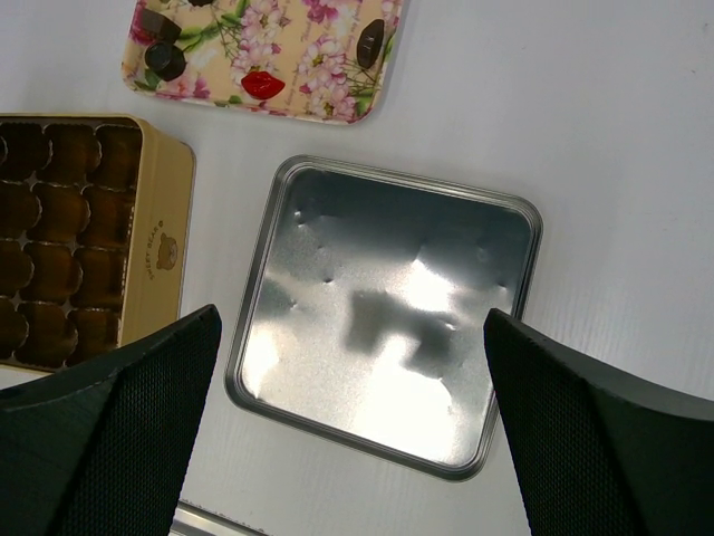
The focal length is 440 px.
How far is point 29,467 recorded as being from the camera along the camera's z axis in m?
0.064

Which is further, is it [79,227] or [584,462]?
[79,227]

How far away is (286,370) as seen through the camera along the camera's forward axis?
31.3 centimetres

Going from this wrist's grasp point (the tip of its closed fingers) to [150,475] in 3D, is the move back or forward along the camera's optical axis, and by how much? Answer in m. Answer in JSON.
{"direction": "back", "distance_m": 0.048}

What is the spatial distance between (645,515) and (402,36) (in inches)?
12.40

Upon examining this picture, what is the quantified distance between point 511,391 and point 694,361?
0.205m

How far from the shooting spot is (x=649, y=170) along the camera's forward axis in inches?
10.60

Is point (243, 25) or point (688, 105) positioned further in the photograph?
point (243, 25)

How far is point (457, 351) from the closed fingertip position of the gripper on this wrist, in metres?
0.159

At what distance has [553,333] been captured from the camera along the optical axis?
0.905ft

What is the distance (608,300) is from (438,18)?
22.2 cm

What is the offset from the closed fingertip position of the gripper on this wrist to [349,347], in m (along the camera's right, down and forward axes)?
(-0.003, 0.038, 0.155)

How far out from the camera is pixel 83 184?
29.8 centimetres

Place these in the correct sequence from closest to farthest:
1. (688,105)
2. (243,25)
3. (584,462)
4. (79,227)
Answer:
(584,462) → (688,105) → (79,227) → (243,25)

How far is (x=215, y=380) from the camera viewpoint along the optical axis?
32.5 cm

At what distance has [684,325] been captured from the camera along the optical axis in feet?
0.853

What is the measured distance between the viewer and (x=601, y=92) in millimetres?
278

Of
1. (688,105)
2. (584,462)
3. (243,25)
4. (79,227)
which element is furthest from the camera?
(243,25)

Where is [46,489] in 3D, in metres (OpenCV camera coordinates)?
(-0.049, 0.035, 0.068)

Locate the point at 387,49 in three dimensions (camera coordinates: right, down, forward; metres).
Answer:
(0.020, -0.149, 0.297)

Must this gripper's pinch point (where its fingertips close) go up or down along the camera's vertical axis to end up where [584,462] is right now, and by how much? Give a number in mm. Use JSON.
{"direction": "down", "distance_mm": 21}

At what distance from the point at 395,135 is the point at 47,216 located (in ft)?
0.838

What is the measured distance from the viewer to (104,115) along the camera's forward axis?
0.961 feet

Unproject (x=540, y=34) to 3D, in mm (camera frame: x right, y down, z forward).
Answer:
(121, -156, 289)

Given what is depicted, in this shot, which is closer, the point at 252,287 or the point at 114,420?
the point at 114,420

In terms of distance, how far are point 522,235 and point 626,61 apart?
5.03 inches

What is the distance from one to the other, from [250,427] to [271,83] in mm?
254
